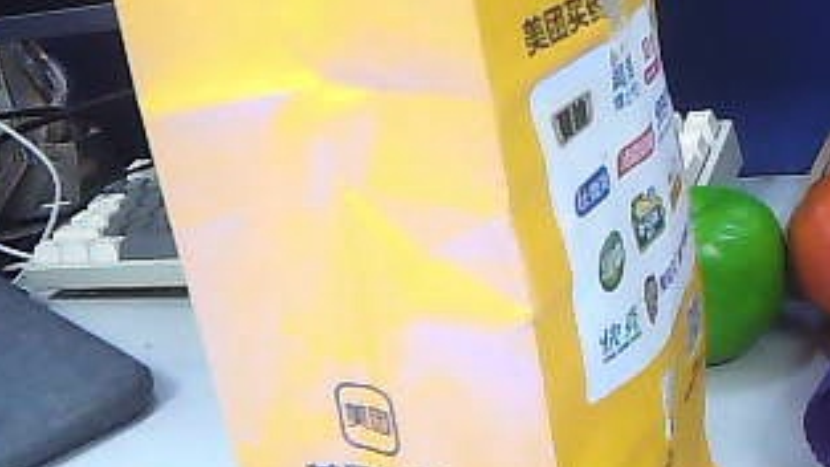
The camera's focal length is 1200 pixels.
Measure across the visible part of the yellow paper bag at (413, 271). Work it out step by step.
True span ≈ 13.6 cm
Endpoints: (197, 314), (684, 219)
Span in the image = √((684 − 197)² + (314 − 219)²) = 496 px
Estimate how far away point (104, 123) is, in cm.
87.9
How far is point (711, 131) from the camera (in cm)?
68.0
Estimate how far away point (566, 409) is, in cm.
29.3
